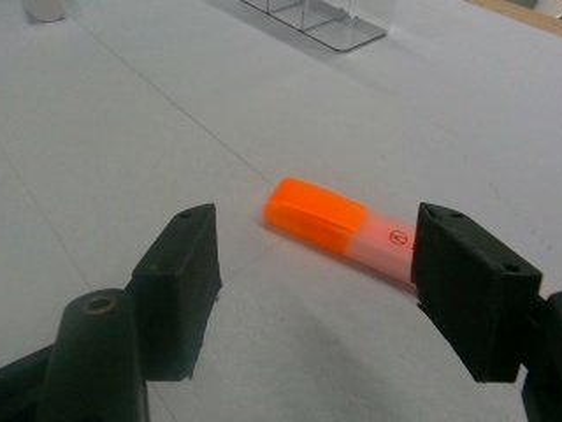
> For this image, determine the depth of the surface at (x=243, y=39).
The surface at (x=243, y=39) lies at roughly 11.4 inches from the camera.
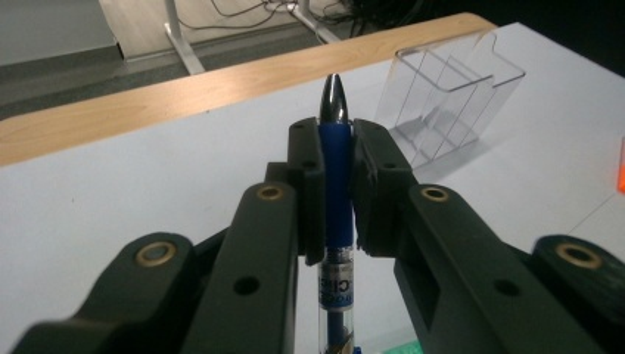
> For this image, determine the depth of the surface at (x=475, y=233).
The surface at (x=475, y=233) lies at roughly 2.5 inches from the camera.
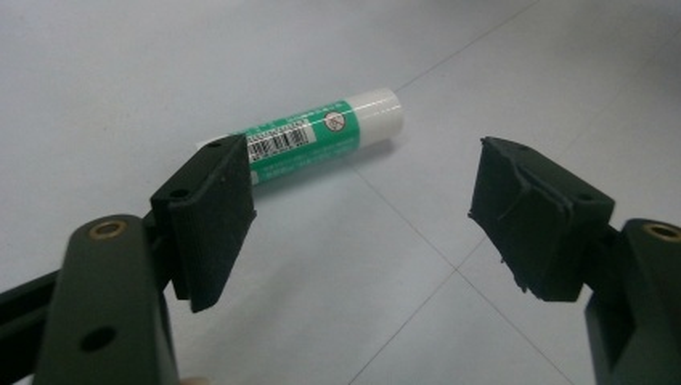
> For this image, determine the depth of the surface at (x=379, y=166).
The surface at (x=379, y=166) lies at roughly 7.0 inches from the camera.
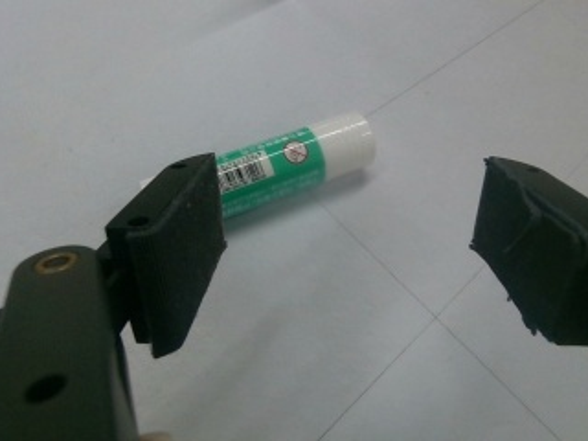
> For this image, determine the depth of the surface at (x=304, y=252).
The surface at (x=304, y=252) lies at roughly 6.5 inches from the camera.
